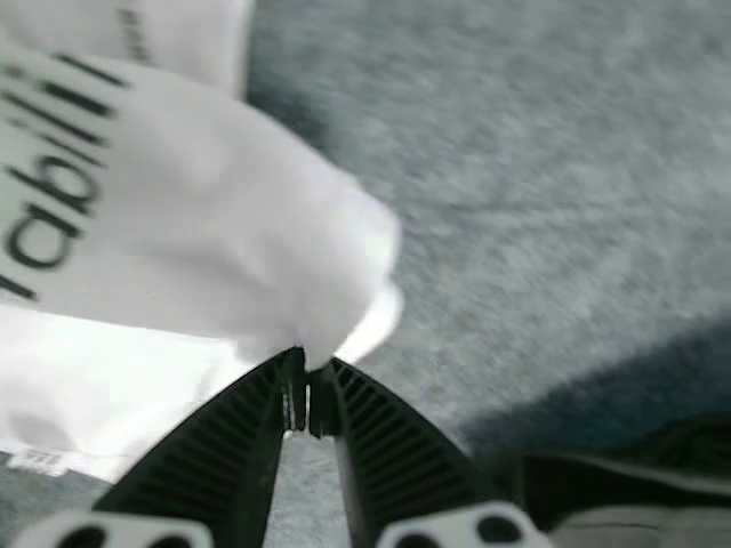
Prompt: The spot at pixel x=472, y=473 and the spot at pixel x=448, y=343: how much farther off is the second one?
Response: 7.6cm.

Prompt: The spot at pixel x=501, y=172 and the spot at pixel x=505, y=377: how much farther off is the second one?
Response: 2.9cm.

Prompt: The spot at pixel x=483, y=129 and the spot at pixel x=458, y=335: how much farther off is the second one?
Response: 2.7cm.

Prompt: I want to know how far the spot at pixel x=206, y=32 is from the camera.
Response: 12.4cm.

